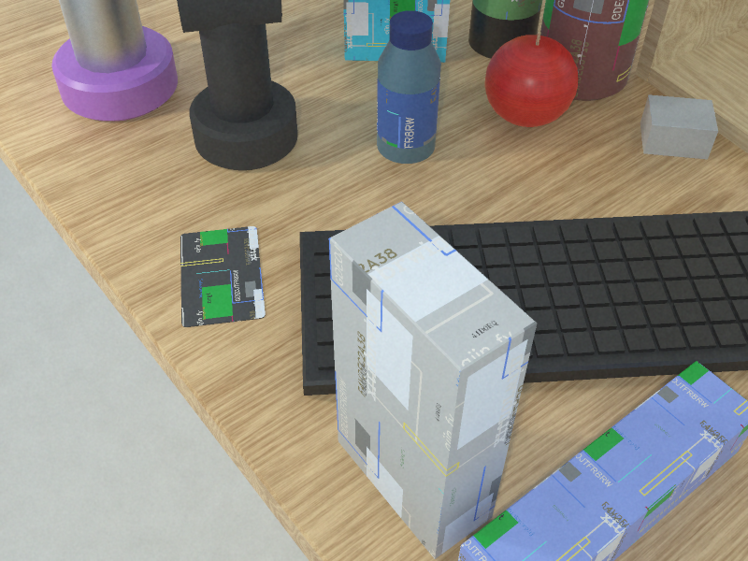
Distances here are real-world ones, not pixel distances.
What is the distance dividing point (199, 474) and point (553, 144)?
3.276 feet

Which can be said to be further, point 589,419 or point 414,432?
point 589,419

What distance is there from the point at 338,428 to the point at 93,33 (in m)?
0.374

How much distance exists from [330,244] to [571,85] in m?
0.357

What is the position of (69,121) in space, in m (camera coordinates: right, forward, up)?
(-0.247, 0.701, 0.129)

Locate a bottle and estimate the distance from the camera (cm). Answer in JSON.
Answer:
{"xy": [408, 90], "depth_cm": 61.7}

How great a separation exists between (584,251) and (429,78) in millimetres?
165

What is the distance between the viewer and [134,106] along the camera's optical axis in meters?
0.691

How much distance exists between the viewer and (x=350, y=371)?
43.1 centimetres

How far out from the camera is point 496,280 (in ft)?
1.852

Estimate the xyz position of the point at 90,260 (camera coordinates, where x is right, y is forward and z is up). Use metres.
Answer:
(-0.197, 0.600, 0.014)

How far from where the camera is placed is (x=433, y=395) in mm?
361

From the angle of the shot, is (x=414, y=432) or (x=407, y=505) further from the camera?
(x=407, y=505)

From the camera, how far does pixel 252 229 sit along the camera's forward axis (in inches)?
24.32

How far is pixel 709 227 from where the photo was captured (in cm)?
59.9

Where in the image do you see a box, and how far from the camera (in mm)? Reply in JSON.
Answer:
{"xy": [424, 372], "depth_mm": 357}

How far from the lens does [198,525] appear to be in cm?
140.7

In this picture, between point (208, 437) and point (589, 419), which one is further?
point (208, 437)

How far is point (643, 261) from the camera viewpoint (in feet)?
1.893
